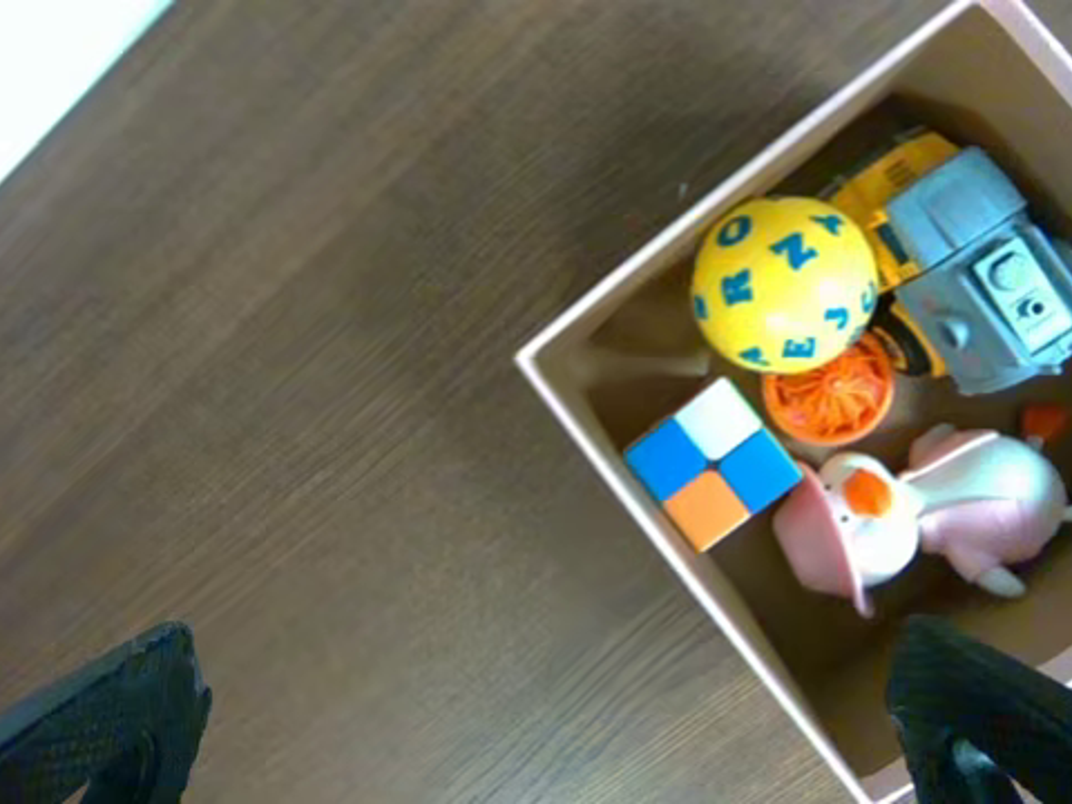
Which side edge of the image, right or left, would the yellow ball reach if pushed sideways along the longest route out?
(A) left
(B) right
(A) left
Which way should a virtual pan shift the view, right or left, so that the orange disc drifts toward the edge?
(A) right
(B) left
(B) left
